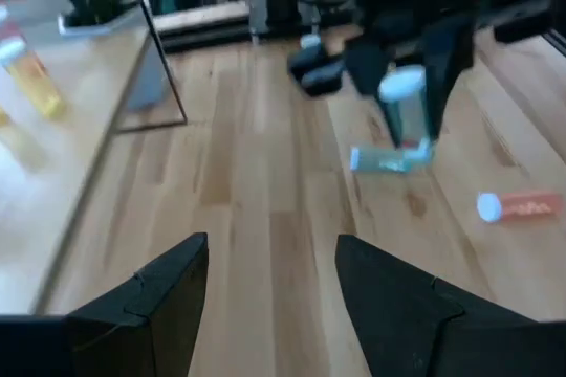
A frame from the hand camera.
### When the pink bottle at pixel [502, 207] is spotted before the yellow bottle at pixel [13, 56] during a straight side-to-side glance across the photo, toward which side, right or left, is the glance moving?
left

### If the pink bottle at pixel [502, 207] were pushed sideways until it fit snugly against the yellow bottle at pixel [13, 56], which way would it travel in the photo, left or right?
left

